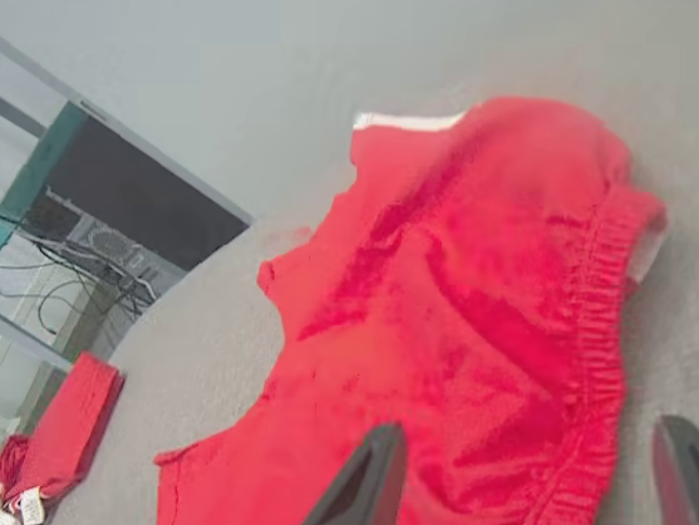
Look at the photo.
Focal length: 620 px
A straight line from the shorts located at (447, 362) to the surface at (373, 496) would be 5.7 inches long.
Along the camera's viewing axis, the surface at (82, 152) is 54.6 inches out.
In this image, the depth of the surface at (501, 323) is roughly 8.6 inches.
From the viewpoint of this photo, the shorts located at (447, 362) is 9.1 inches away.
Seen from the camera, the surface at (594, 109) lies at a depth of 12.0 inches.
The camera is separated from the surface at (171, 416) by 18.9 inches.
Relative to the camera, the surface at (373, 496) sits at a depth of 3.5 inches.
